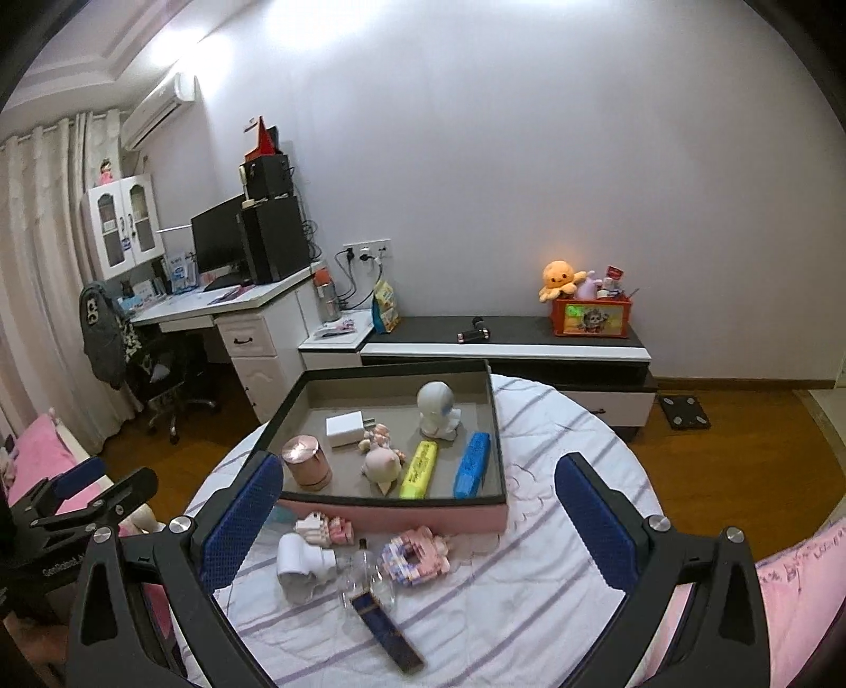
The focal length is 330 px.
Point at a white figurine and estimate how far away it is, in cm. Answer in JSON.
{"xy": [439, 419], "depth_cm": 38.0}
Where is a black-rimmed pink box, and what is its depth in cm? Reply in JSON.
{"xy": [383, 392], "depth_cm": 48.2}
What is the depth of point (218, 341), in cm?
210.6
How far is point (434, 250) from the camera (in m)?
1.413
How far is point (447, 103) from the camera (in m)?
1.057
